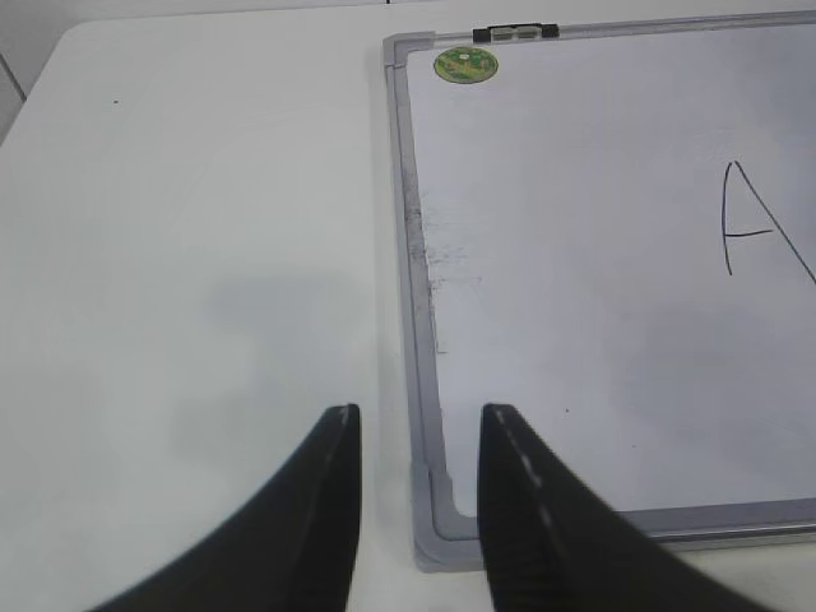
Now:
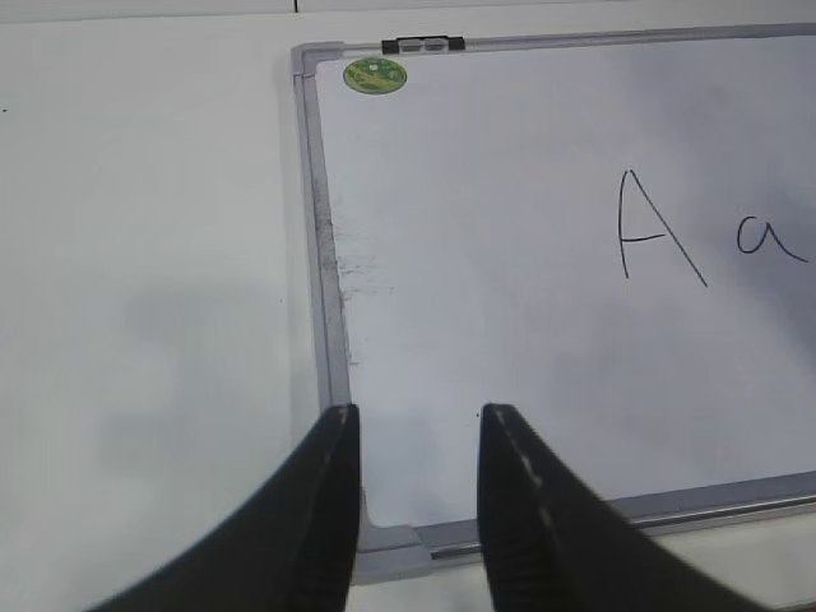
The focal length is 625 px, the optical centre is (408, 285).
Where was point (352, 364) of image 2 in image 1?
[440, 353]
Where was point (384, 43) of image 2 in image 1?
[475, 32]
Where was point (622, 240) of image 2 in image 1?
[726, 235]
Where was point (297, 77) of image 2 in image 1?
[388, 67]
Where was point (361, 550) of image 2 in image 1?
[446, 537]
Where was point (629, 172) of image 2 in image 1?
[733, 164]
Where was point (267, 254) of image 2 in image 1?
[357, 243]
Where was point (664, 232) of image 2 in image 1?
[772, 228]
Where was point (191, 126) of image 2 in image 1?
[287, 117]
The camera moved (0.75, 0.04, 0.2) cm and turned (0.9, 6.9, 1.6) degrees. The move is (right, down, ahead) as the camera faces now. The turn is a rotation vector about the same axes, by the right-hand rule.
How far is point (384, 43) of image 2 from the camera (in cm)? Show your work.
Match in image 1: (475, 32)
Lens distortion: small
Without the rotation = (475, 32) rotated by (-0.9, -6.9, -1.6) degrees = (392, 44)
Disparity in x = 392 - 384 = 8 px, too small to triangulate
Estimated depth ~ 55.7 cm
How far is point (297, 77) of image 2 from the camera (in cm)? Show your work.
Match in image 1: (388, 67)
Lens distortion: small
Without the rotation = (388, 67) rotated by (-0.9, -6.9, -1.6) degrees = (306, 77)
Disparity in x = 306 - 297 = 9 px, too small to triangulate
Estimated depth ~ 52.8 cm
